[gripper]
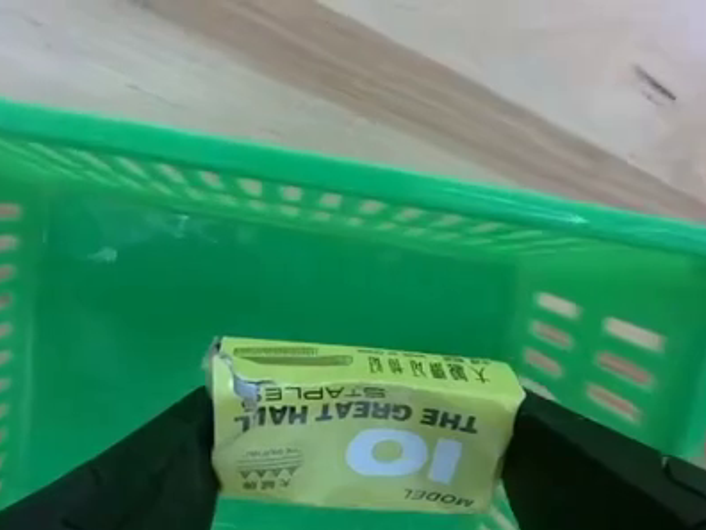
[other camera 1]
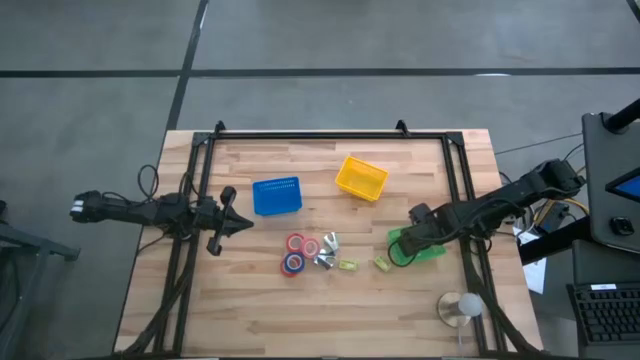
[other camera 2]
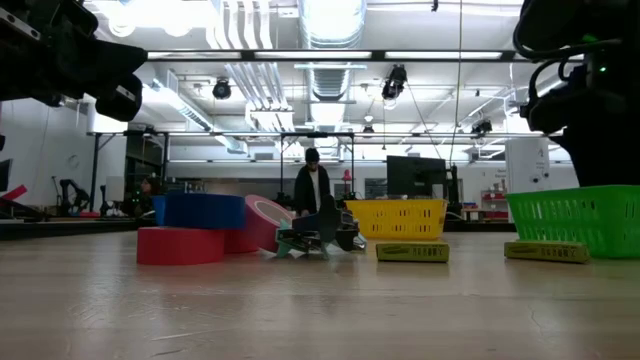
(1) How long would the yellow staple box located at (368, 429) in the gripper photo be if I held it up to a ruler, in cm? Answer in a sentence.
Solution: I make the yellow staple box located at (368, 429) in the gripper photo about 4.8 centimeters.
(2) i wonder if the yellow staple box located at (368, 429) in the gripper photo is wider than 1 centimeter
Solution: yes
